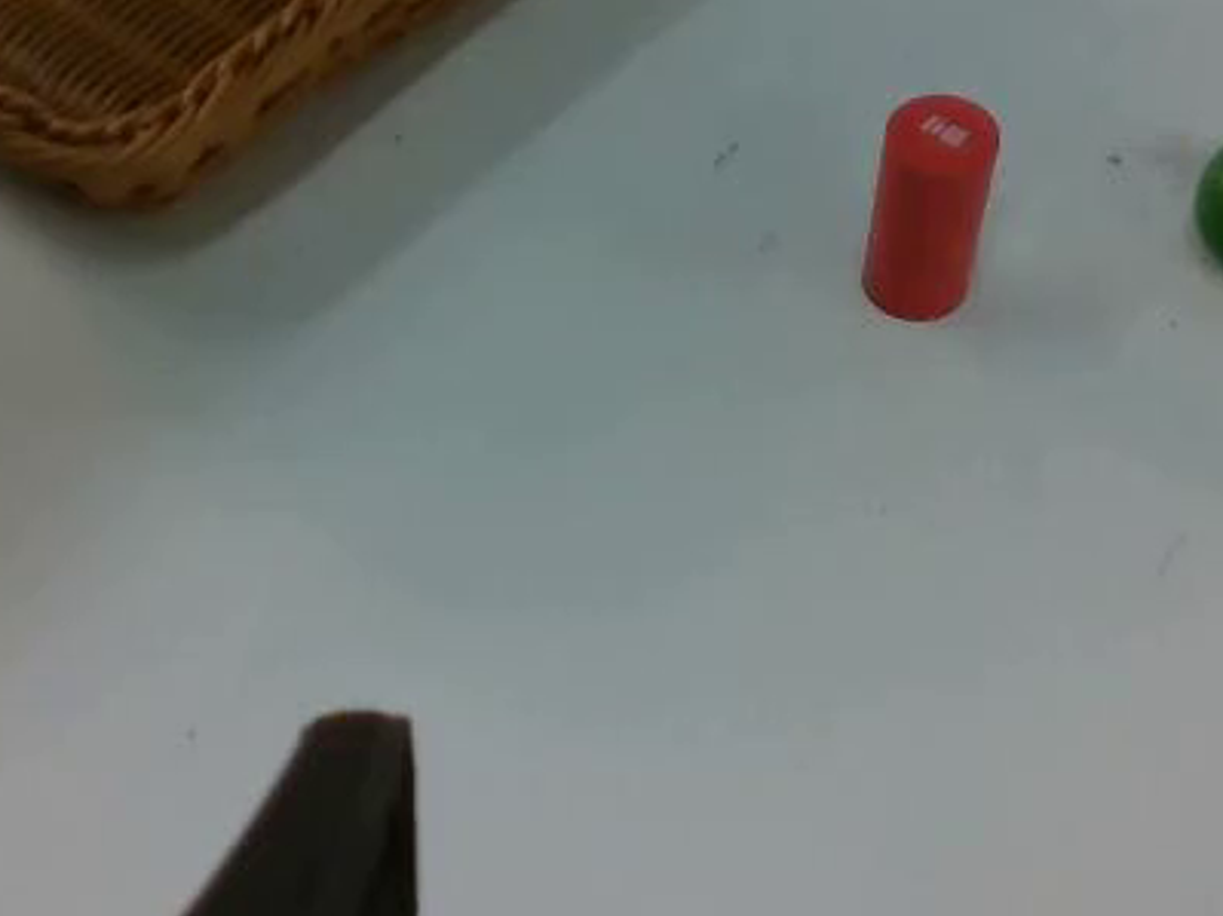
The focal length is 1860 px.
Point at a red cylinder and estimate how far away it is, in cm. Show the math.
Position in the image: (939, 145)
Endpoints: (874, 198), (982, 217)
Size in pixels = √((982 - 874)² + (217 - 198)²) = 110 px
Actual size ≈ 2.8 cm
Depth = focal length × actual size / size in pixels = 1860 × 2.8 / 110 = 47.3 cm
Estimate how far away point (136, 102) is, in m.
0.564
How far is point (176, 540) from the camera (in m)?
0.477
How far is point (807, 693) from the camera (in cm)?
44.0
